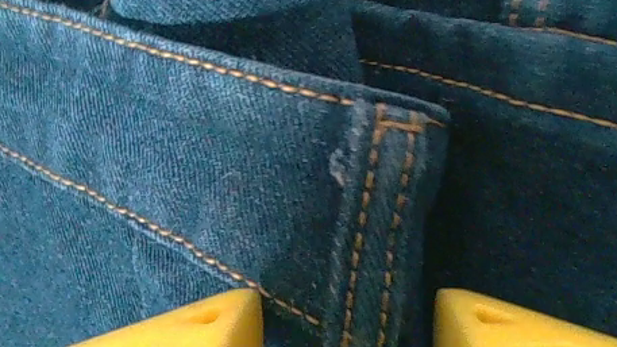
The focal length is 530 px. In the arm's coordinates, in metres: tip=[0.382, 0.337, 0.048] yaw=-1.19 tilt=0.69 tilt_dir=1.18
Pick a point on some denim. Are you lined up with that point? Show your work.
Denim: at (176, 108)
Spot straight below the gripper: (349, 315)
Offset right in the image ≈ -0.024 m
Offset up in the image ≈ 0.037 m
Image right, in the arm's axes = (cos(yaw), sin(yaw)) = (cos(-1.19), sin(-1.19)) = (0.372, -0.928)
Image up, in the arm's axes = (-sin(yaw), cos(yaw)) = (0.928, 0.372)
Move = offset right * image right + offset up * image up = -0.024 * (0.372, -0.928) + 0.037 * (0.928, 0.372) = (0.025, 0.036) m
Target = tip + move = (0.382, 0.337) + (0.025, 0.036) = (0.407, 0.373) m
Length of the move = sqrt(0.025^2 + 0.036^2) = 0.044 m
Lined up (within 0.02 m)? 0.044 >= 0.02, so no
